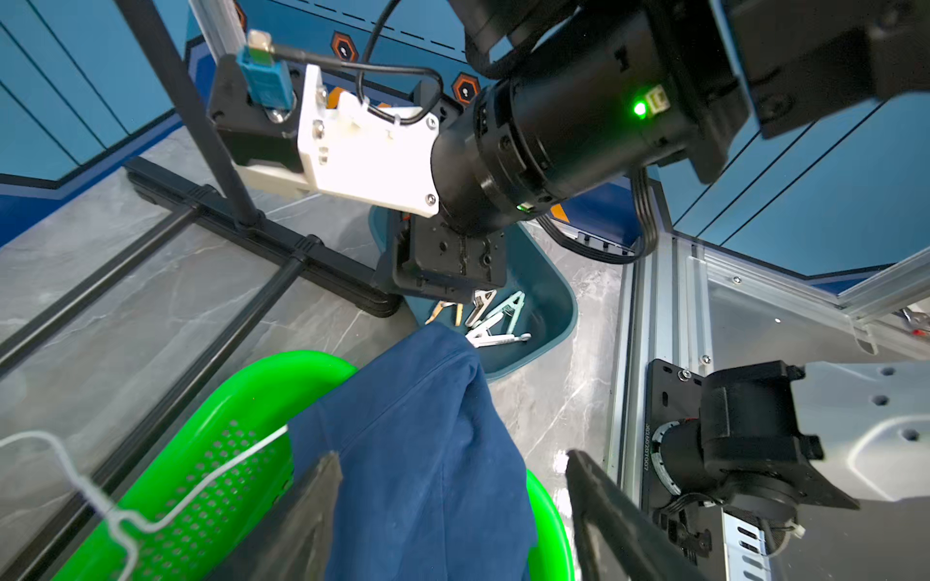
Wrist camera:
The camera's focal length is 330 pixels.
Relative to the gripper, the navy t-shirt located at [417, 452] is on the left.
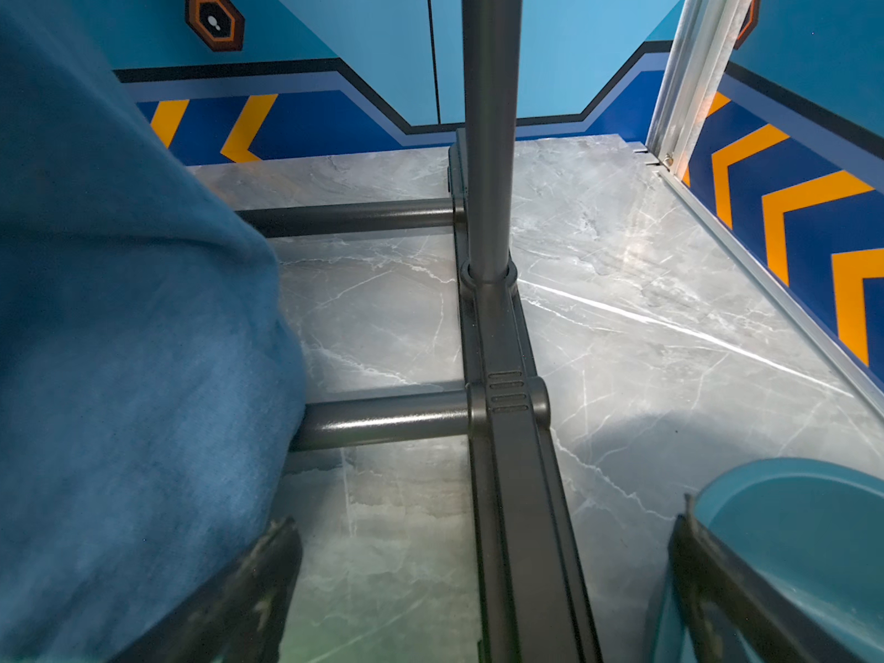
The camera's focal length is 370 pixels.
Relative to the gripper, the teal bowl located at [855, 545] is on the right.
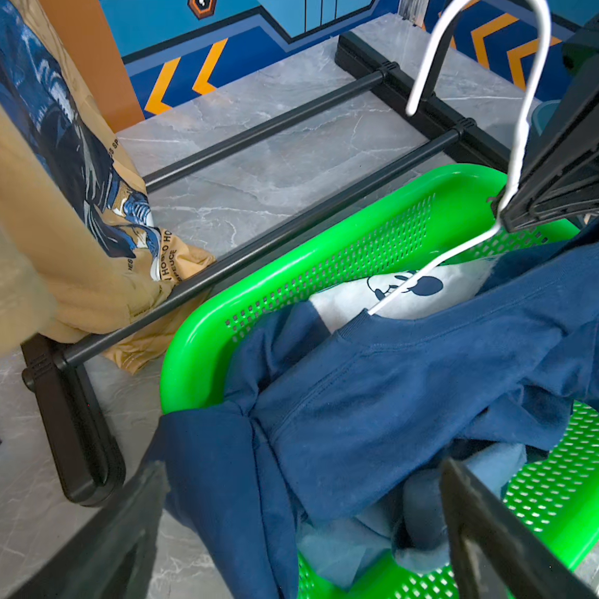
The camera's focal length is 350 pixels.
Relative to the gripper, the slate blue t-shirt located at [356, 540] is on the right.
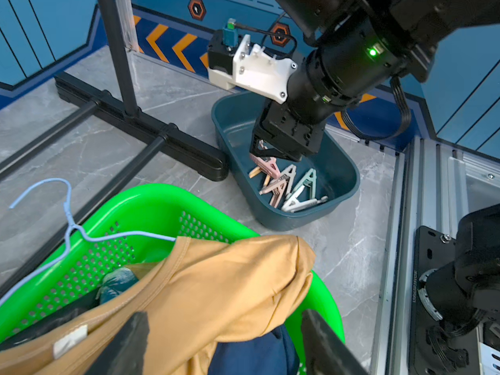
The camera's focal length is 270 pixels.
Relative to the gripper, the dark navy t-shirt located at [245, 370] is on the right.
